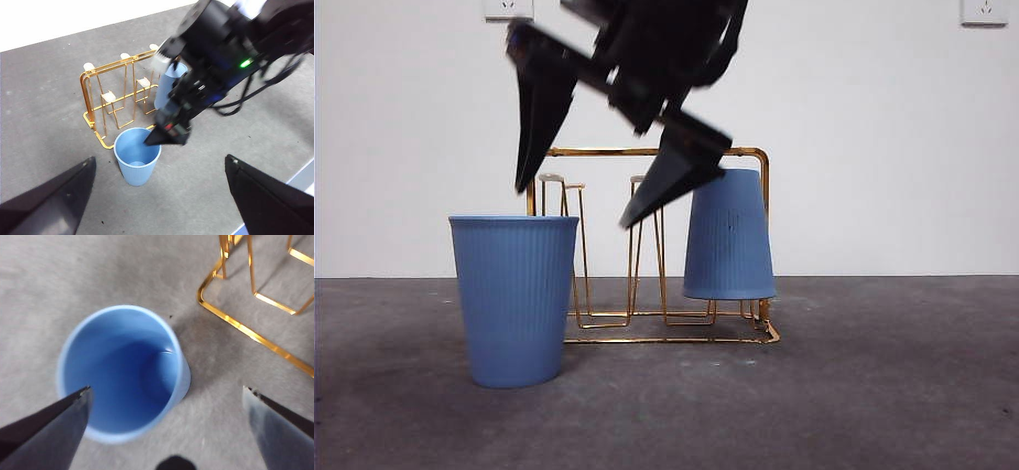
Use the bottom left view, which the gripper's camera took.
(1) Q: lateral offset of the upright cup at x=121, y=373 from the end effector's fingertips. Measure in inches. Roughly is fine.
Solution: 2 inches to the left
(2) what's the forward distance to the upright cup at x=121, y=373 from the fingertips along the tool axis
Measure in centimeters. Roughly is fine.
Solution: 8 centimeters
